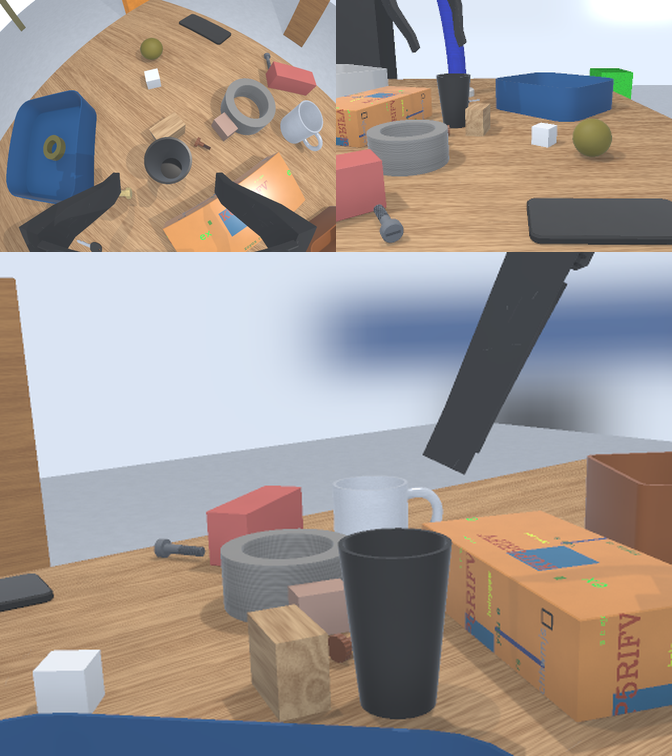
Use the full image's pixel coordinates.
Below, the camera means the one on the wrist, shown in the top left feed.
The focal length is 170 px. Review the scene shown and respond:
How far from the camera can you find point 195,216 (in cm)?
23.4

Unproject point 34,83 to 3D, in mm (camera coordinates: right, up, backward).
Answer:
(-1262, 404, -1256)

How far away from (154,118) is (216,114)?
0.13m

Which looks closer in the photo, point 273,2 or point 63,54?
point 63,54

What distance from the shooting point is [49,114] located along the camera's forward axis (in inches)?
15.19

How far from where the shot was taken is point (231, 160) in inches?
12.57

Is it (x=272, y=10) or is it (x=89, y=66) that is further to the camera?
(x=272, y=10)

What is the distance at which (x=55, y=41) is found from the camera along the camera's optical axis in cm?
145.2

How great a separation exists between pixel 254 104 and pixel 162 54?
0.864ft

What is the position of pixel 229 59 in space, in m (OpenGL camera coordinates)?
(0.160, 0.175, -0.409)

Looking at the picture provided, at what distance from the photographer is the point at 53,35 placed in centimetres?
150.8

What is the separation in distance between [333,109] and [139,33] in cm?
63.1

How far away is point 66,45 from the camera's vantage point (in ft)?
4.55

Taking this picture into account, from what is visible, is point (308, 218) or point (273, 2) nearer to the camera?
point (308, 218)

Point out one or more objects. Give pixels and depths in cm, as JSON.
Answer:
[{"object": "key", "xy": [91, 246], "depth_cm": 26.8}, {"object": "block", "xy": [168, 127], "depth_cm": 30.1}, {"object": "cup", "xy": [168, 160], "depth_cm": 32.5}, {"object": "bolt", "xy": [201, 144], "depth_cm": 32.2}, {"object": "box", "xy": [222, 224], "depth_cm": 22.5}]

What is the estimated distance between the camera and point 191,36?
44.6 centimetres

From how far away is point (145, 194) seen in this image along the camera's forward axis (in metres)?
0.31

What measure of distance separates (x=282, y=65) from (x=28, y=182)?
0.69m
